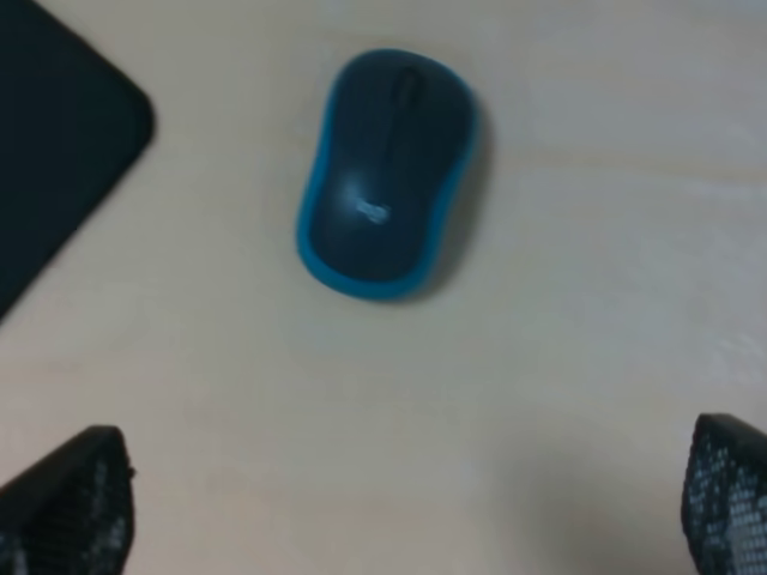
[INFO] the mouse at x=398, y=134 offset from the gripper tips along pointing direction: 6.7 inches
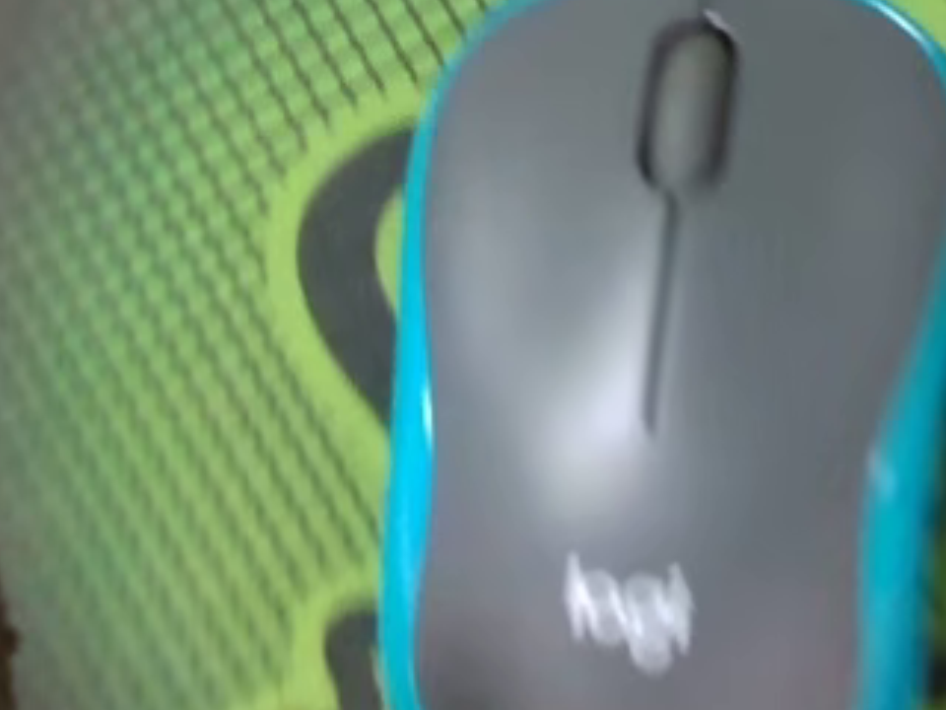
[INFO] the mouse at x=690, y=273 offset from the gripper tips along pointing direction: 2.1 inches
